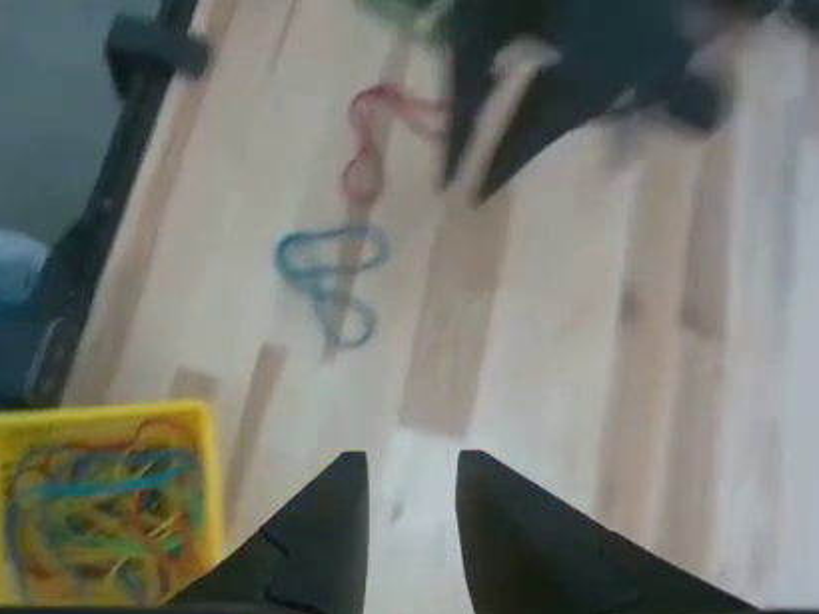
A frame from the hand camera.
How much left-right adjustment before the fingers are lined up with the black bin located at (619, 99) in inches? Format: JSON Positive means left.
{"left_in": null}
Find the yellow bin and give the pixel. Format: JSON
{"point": [84, 507]}
